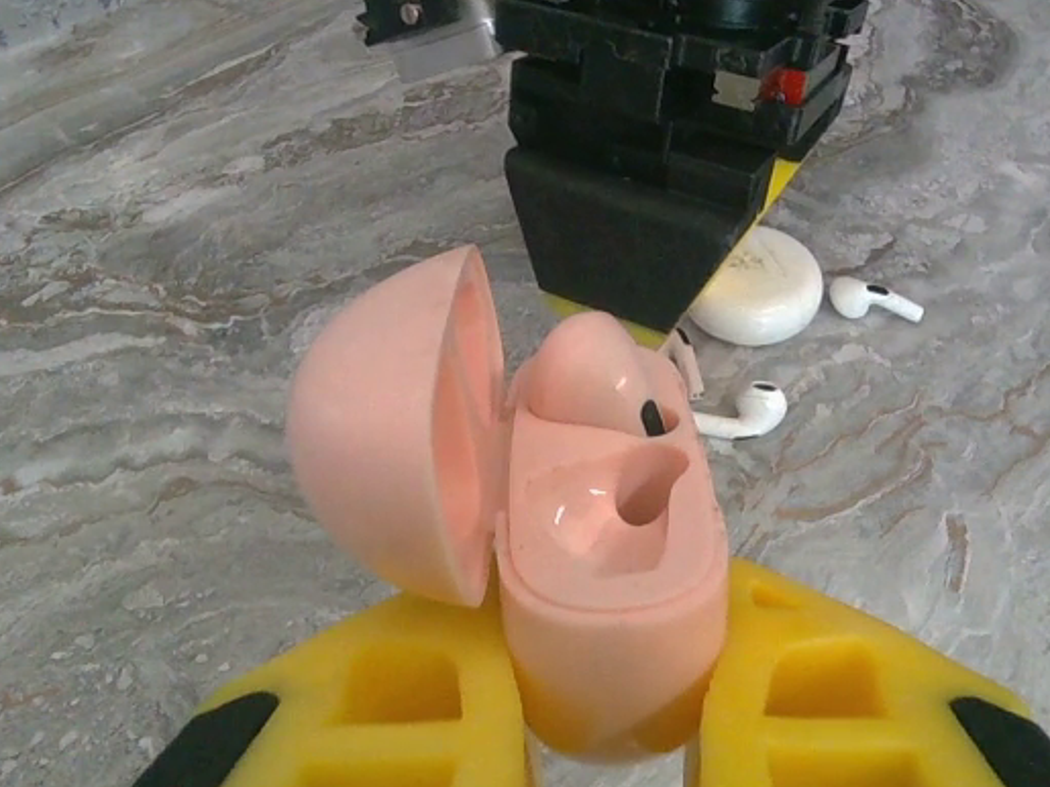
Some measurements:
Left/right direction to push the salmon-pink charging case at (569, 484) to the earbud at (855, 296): right.
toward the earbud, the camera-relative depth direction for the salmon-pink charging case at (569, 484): farther
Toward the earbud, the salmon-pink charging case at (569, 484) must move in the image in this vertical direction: up.
